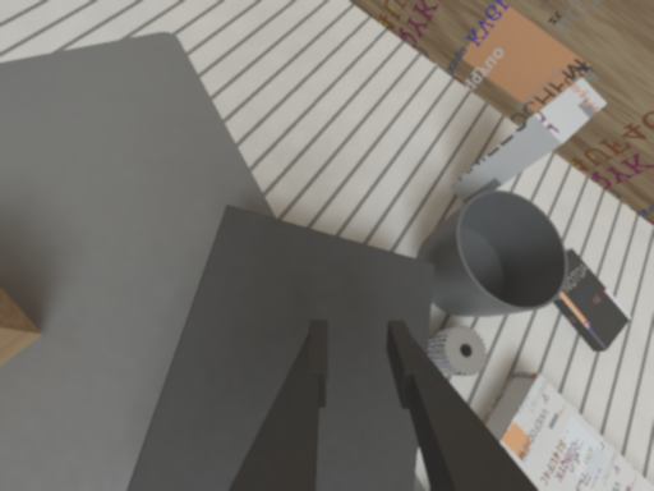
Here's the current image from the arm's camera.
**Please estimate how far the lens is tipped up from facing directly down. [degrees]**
23 degrees

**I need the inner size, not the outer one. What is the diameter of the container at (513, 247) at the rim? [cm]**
6 centimetres

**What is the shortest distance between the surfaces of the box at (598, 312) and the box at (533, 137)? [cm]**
7 centimetres

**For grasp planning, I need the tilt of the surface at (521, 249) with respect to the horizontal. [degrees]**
86 degrees

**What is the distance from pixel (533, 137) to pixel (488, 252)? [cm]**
8 centimetres

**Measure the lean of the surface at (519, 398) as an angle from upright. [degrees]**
5 degrees

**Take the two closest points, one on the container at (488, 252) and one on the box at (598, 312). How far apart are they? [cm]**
3 centimetres

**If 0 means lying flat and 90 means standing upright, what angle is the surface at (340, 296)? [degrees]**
0 degrees

